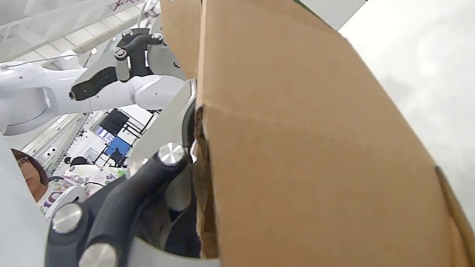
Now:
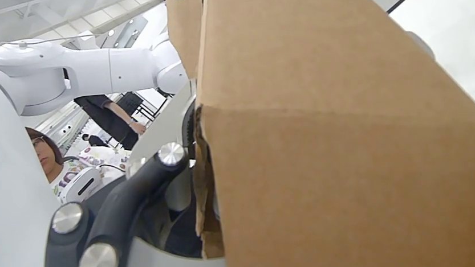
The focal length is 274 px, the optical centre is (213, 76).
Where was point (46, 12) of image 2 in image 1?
[26, 33]
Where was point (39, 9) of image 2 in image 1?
[18, 30]
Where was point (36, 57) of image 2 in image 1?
[16, 79]
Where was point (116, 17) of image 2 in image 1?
[98, 36]
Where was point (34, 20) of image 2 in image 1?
[14, 41]
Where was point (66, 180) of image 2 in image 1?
[51, 200]
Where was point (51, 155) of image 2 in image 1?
[36, 176]
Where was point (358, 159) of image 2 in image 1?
moved
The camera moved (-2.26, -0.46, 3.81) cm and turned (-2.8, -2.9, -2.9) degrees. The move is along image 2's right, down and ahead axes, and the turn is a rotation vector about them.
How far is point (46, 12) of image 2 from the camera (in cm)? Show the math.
Match in image 1: (26, 33)
Lens distortion: small
Corrected for the turn = (26, 33) rotated by (2.8, 2.9, 2.9) degrees = (47, 12)
Parallax in x = 47 - 46 = 1 px, too small to triangulate
Estimated depth ≈ 581.7 cm
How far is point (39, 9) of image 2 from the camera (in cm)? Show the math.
Match in image 1: (18, 30)
Lens distortion: small
Corrected for the turn = (18, 30) rotated by (2.8, 2.9, 2.9) degrees = (39, 9)
Parallax in x = 39 - 39 = 0 px, too small to triangulate
Estimated depth ≈ 566.5 cm
